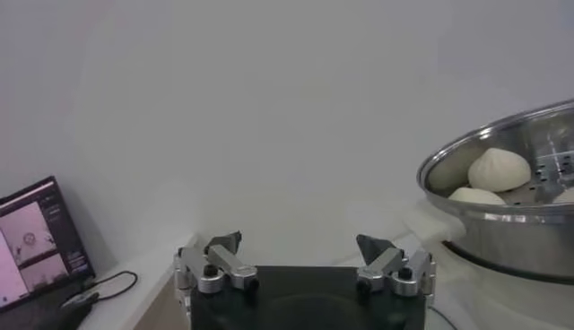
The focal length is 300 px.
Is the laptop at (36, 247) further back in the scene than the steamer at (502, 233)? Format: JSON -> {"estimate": true}
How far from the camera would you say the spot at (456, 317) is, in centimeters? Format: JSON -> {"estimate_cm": 40.9}
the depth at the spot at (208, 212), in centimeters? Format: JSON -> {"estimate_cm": 71.1}
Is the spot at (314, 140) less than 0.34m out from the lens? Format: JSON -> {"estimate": false}
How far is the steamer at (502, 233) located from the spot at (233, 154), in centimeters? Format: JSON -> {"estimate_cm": 53.3}
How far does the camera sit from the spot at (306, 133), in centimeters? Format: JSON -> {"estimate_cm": 66.2}
